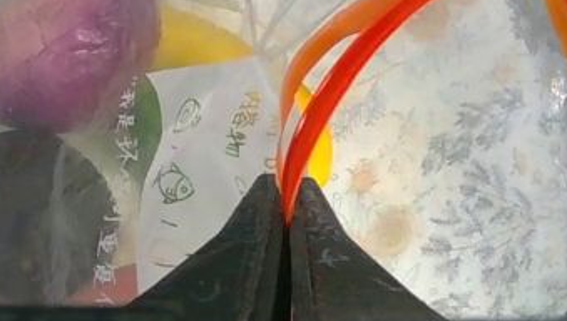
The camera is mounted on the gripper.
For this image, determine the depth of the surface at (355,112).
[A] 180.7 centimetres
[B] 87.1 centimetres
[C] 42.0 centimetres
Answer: [C] 42.0 centimetres
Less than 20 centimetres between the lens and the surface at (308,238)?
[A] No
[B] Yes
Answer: [B] Yes
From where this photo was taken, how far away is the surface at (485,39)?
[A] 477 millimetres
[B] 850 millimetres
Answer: [A] 477 millimetres
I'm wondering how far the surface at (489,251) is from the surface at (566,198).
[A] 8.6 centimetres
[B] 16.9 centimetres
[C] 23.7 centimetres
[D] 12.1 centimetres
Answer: [A] 8.6 centimetres
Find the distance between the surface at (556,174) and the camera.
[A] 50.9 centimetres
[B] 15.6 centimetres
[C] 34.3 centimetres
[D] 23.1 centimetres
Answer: [A] 50.9 centimetres
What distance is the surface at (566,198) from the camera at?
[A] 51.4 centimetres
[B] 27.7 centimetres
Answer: [A] 51.4 centimetres
